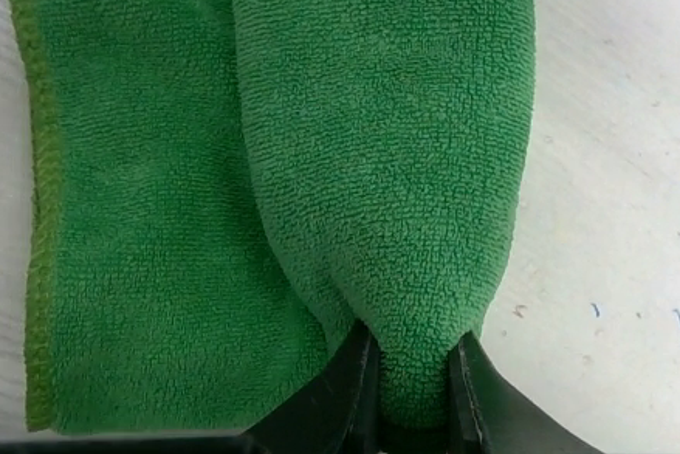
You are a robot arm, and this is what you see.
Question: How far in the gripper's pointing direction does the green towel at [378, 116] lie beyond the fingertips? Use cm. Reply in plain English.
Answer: 2.4 cm.

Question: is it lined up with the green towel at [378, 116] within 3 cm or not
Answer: nope

